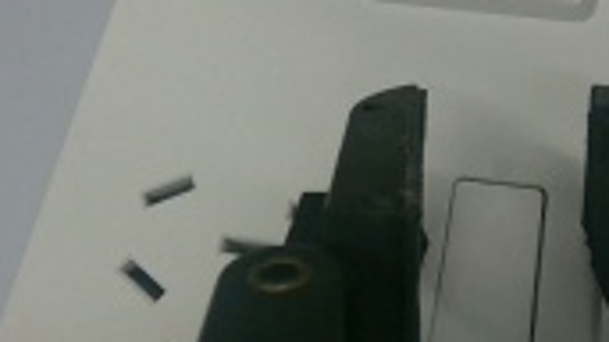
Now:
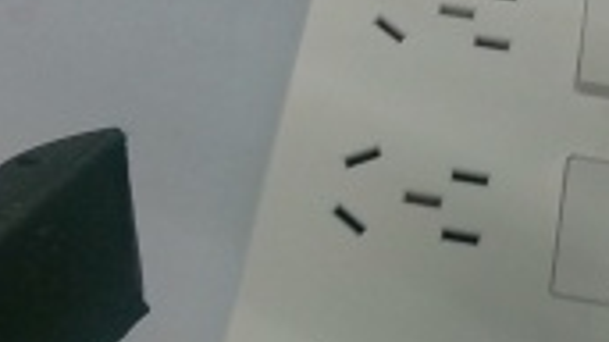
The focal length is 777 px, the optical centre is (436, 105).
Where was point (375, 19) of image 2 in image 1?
[123, 264]
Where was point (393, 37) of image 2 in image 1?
[147, 292]
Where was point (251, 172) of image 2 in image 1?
out of view
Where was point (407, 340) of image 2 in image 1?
out of view
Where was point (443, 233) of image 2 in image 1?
out of view
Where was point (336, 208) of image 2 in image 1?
out of view
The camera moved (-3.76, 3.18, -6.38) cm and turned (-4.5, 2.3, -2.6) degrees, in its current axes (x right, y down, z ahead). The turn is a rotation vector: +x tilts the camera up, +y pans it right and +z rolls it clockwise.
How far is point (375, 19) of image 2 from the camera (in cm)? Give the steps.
Same point in image 1: (123, 264)
Lens distortion: small
Without the rotation = (123, 264) rotated by (4.5, -2.3, 2.6) degrees = (85, 188)
Parallax in x = 85 − 375 = -290 px
Pixels from centre = 85 − 436 = -351 px
Depth = (focal length × move right − pixels from centre × move ahead) ÷ parallax = (777 × (-3.76) − (-351) × (-6.38)) ÷ (-290) = (-2921.52 − 2239.38) ÷ (-290) = -5160.9 ÷ (-290) = 17.8 cm
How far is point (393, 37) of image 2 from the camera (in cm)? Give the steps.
Same point in image 1: (147, 292)
Lens distortion: small
Without the rotation = (147, 292) rotated by (4.5, -2.3, 2.6) degrees = (109, 217)
Parallax in x = 109 − 393 = -284 px
Pixels from centre = 109 − 436 = -327 px
Depth = (focal length × move right − pixels from centre × move ahead) ÷ parallax = (777 × (-3.76) − (-327) × (-6.38)) ÷ (-284) = (-2921.52 − 2086.26) ÷ (-284) = -5007.78 ÷ (-284) = 17.6 cm
